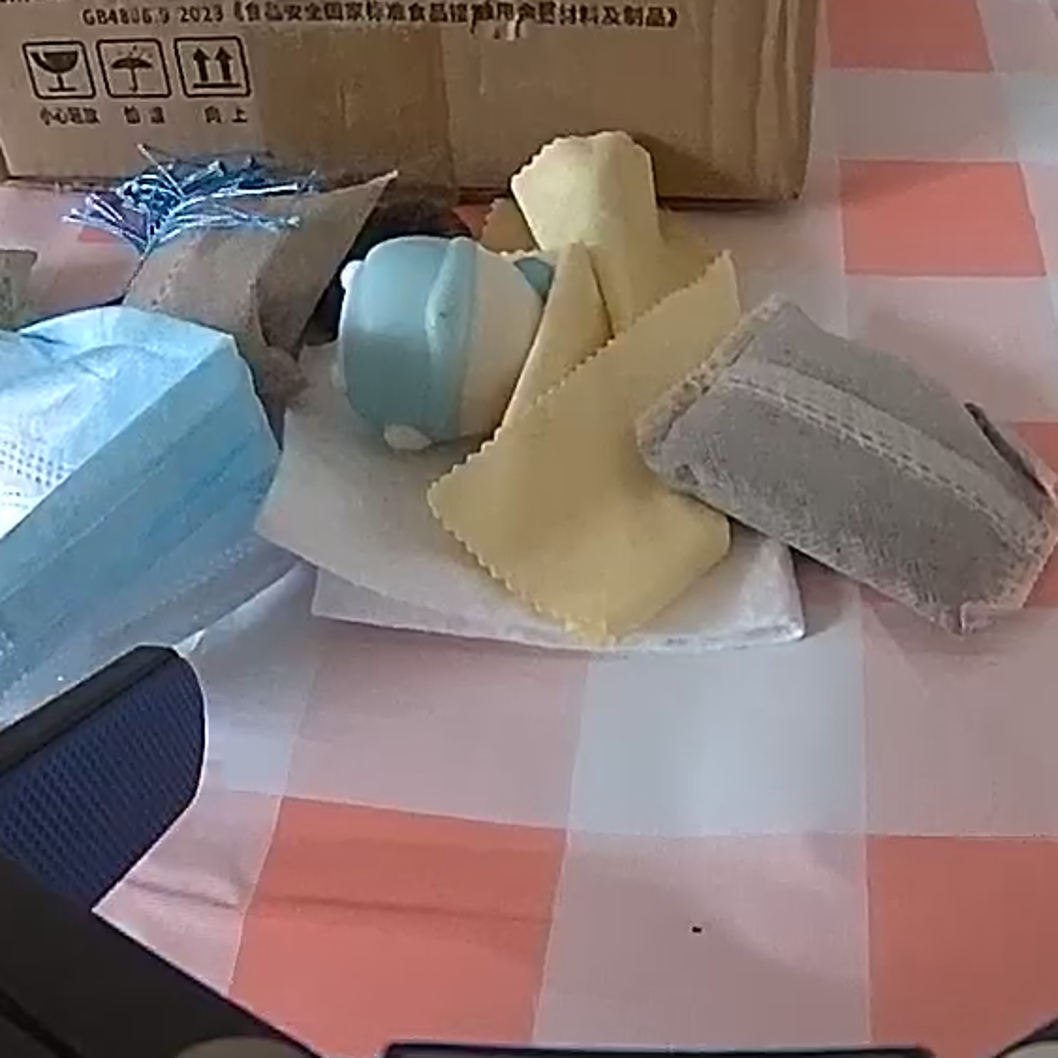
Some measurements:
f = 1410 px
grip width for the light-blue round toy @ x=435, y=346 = 4.0 centimetres
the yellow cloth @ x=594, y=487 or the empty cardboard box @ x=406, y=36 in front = the yellow cloth
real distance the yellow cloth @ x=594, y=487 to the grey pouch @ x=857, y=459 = 5.6 centimetres
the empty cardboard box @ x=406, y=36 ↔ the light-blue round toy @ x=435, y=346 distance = 10.3 centimetres
